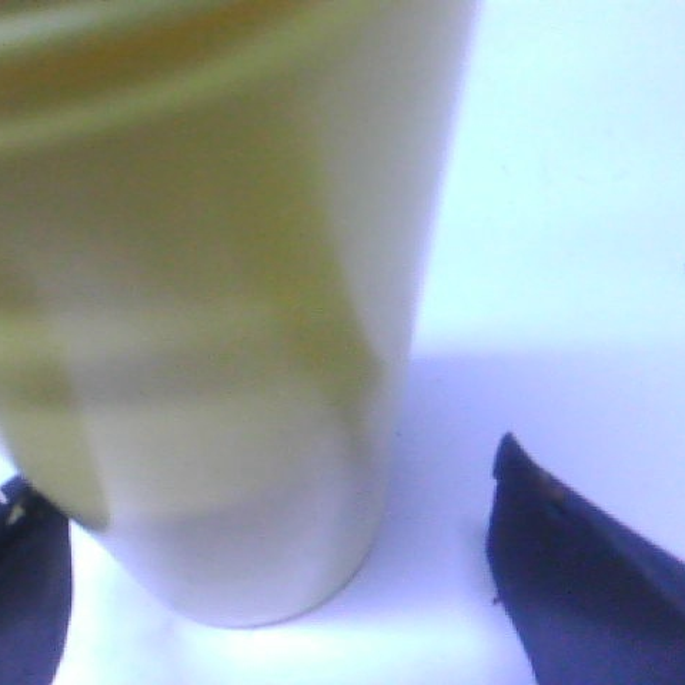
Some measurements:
can u tell if the cup located at (127, 224) is left or right of gripper
Tell me briefly.

Looks like left.

How much higher or lower than the tool line is the cup located at (127, 224), as seen by the wrist camera? Roughly is fine. Tell me briefly.

Should be 6 cm up.

